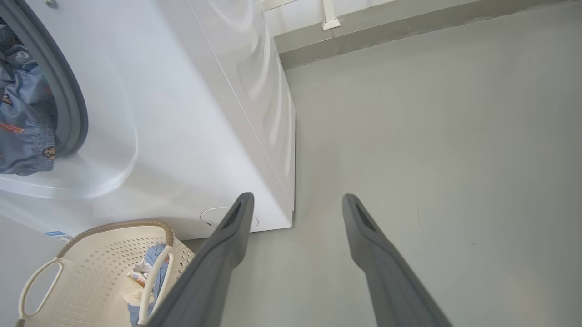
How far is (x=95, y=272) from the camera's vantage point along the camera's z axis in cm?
44.8

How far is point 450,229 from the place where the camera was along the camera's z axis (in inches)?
13.91

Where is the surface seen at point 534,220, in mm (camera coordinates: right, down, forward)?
(371, 89, 321)

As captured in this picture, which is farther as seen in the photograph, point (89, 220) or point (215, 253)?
point (89, 220)

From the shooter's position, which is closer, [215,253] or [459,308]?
[215,253]

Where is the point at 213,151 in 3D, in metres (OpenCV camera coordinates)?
(-0.094, -0.013, 0.270)

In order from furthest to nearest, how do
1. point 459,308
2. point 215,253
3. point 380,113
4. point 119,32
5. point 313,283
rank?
1. point 380,113
2. point 313,283
3. point 459,308
4. point 119,32
5. point 215,253

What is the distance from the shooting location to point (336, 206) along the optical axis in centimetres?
44.0

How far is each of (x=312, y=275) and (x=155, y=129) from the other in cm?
32.2

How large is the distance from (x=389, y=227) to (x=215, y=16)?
1.320ft

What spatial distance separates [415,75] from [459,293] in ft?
1.77

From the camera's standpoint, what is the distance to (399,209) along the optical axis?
397 mm

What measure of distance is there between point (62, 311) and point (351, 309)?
20.50 inches

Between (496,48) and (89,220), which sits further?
(496,48)

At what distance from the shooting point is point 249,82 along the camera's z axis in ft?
1.06

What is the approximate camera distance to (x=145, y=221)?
0.39 m

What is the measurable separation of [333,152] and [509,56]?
532mm

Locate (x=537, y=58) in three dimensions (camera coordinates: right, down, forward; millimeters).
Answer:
(611, -257, 513)

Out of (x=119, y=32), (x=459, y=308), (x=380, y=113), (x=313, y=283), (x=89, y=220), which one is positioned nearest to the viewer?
(x=119, y=32)

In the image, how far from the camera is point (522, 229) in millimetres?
320

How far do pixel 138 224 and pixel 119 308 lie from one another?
0.719ft

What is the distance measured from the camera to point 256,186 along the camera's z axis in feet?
1.06

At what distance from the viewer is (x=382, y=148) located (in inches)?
19.36
